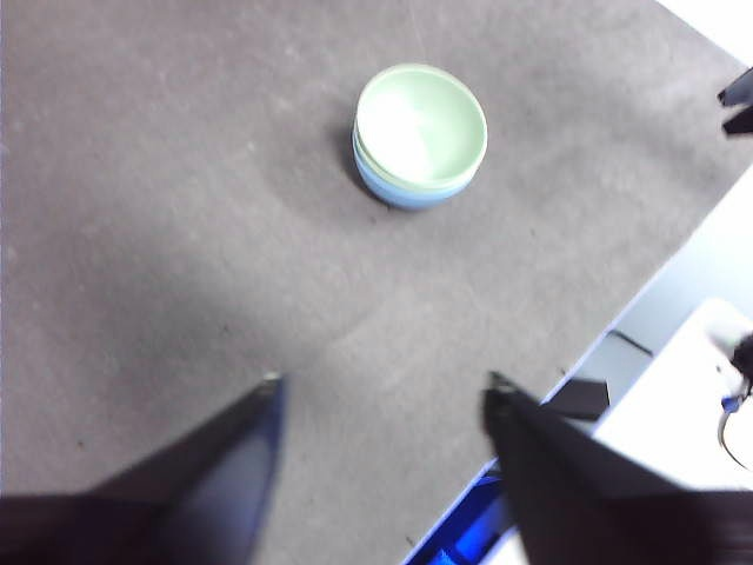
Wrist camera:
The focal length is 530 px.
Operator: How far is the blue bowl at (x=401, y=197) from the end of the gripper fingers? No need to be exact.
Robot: 17 inches.
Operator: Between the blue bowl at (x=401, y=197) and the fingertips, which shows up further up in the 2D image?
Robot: The blue bowl at (x=401, y=197).
